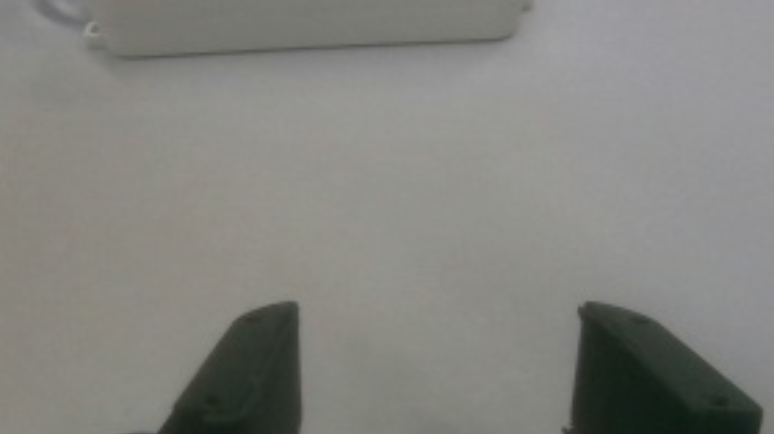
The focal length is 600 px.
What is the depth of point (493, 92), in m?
0.219
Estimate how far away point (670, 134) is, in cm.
20.4
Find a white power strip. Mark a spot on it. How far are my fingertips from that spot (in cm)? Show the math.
Where the fingertips would meet: pixel (433, 341), depth: about 11.2 cm
White power strip: pixel (164, 15), depth: about 22.3 cm
Forward = object depth - fingertip depth = 22.3 - 11.2 = 11.1 cm
Right of the fingertips: about -9.2 cm
Down from the fingertips: about -11.6 cm
Total distance = sqrt(forward^2 + right^2 + down^2) = sqrt(11.1^2 + (-9.2)^2 + (-11.6)^2) = 18.5 cm
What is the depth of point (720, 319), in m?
0.158
